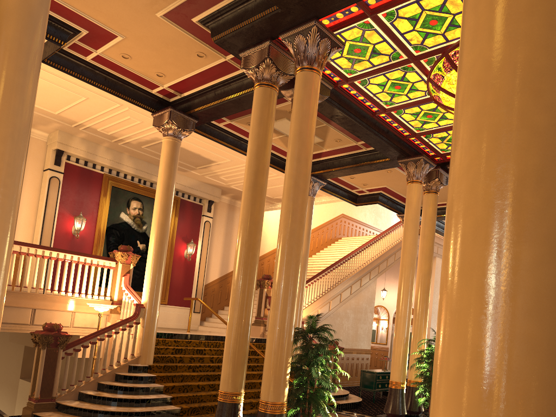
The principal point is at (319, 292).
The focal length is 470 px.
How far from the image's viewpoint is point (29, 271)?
8.61 meters

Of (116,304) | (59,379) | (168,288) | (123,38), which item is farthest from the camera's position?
(168,288)

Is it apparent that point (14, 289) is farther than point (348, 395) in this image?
No

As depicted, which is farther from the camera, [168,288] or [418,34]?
[168,288]

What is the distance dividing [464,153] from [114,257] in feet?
32.8

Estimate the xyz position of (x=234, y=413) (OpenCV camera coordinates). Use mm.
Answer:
(-1095, 1671, 6525)

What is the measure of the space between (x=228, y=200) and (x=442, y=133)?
30.1 ft

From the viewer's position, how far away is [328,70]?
25.8ft

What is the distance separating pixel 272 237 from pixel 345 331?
16.8 feet

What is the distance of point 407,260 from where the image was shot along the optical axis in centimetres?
1042

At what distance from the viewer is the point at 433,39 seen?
6.82 m

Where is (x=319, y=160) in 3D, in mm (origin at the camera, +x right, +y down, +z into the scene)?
(64, -3378, 12067)

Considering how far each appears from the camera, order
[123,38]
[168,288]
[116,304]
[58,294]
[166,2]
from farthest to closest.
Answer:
[168,288]
[58,294]
[116,304]
[123,38]
[166,2]

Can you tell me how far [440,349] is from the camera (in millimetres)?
1088

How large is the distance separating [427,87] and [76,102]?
24.4ft

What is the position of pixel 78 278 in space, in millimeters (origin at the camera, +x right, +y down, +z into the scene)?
(-4663, -272, 9290)

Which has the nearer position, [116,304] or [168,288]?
[116,304]

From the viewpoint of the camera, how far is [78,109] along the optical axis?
10.6 metres

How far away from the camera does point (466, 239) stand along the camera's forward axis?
1044 millimetres

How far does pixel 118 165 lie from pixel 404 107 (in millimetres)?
8377

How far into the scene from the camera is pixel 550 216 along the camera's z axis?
96cm

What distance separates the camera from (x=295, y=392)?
21.3 feet

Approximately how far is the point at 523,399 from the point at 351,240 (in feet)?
67.6
